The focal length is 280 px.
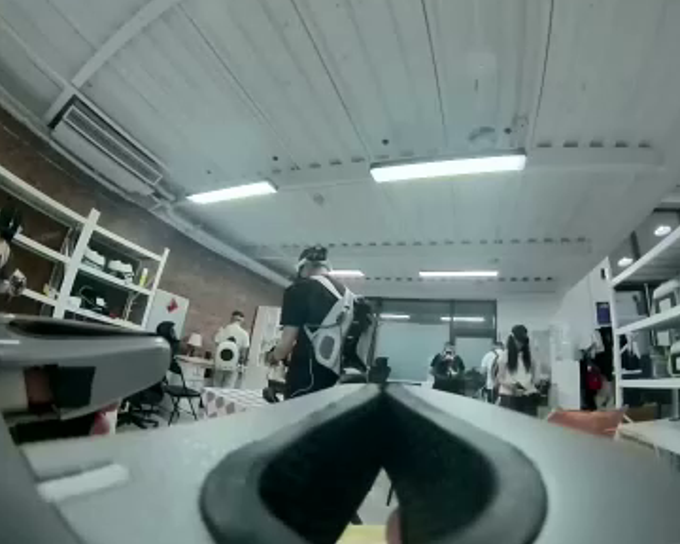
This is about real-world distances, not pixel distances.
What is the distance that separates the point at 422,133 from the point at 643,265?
202.4 centimetres

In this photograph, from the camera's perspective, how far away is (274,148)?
8.634 feet

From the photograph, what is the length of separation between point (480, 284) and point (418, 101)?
430.4cm

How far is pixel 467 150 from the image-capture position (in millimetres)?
2154

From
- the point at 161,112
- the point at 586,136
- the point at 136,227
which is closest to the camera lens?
the point at 586,136

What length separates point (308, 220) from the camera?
3950 mm

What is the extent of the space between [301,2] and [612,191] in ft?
10.78

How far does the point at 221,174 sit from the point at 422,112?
2.44 m

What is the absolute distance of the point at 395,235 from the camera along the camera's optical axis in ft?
12.98

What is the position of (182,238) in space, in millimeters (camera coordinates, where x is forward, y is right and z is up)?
(4226, -2465, 471)

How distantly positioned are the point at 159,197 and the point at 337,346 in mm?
3353

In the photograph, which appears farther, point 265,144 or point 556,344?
point 556,344

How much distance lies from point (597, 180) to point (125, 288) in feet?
17.27

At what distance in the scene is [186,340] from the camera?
4.16 m

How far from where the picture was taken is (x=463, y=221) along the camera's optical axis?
3284 millimetres

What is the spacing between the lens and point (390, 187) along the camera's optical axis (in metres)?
2.91

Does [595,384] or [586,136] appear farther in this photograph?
[595,384]

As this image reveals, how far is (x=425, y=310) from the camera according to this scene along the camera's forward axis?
576.3 cm

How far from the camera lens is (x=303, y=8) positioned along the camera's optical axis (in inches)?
51.20

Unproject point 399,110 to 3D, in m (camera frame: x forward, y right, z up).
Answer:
(1.933, 0.432, 1.242)

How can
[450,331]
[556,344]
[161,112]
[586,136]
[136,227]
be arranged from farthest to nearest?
[450,331] > [556,344] > [136,227] > [161,112] > [586,136]

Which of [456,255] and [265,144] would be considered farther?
[456,255]

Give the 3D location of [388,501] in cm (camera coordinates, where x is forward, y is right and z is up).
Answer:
(192.5, 31.3, -182.0)
